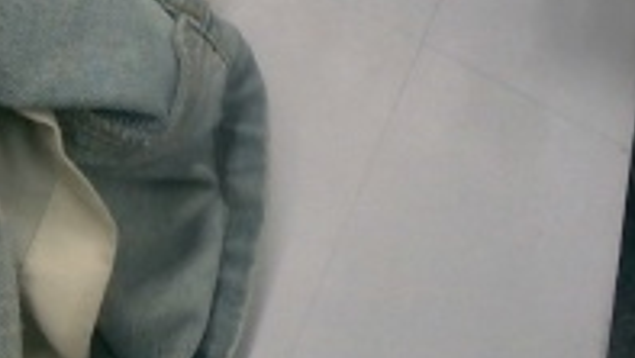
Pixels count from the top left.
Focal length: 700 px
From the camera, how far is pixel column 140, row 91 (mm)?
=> 145 mm.
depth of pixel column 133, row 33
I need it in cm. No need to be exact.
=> 15 cm.
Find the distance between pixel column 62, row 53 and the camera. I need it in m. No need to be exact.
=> 0.14 m.
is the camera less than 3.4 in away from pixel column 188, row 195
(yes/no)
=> No.
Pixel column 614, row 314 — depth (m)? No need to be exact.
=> 0.28 m.
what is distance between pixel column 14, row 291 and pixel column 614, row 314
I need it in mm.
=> 230 mm.
